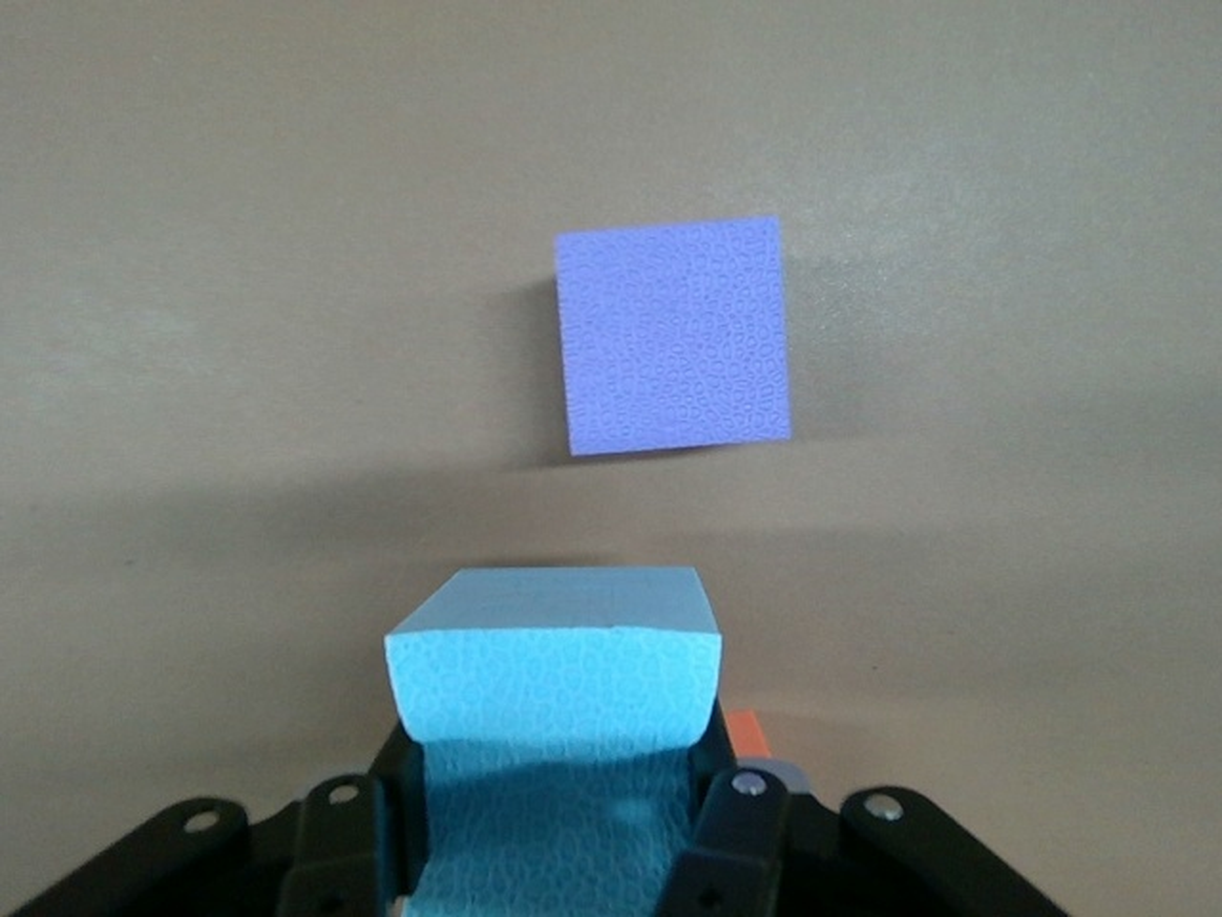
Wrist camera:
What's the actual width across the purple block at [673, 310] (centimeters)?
Around 6 centimeters across.
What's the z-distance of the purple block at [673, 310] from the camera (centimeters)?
19 centimeters, roughly.
